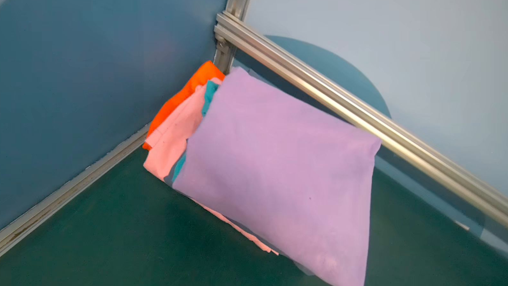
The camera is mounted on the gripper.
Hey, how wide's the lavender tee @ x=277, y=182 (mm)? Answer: Roughly 209 mm
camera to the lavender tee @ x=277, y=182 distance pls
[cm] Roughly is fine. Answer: Roughly 21 cm
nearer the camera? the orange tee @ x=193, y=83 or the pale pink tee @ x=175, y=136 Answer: The pale pink tee
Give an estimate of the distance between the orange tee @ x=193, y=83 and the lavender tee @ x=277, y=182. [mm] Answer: Roughly 202 mm
